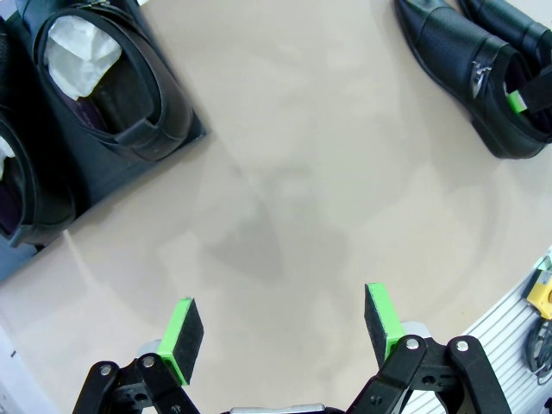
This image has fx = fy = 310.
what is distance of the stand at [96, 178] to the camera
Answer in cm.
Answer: 26.3 centimetres
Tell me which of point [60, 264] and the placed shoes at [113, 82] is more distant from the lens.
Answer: point [60, 264]
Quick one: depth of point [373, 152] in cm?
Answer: 33.6 centimetres
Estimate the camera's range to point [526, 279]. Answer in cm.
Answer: 48.9 centimetres
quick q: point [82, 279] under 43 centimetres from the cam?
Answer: yes
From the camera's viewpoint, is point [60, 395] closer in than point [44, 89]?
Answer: no
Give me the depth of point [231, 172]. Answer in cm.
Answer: 33.3 centimetres
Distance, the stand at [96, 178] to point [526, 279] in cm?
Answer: 74.1 centimetres
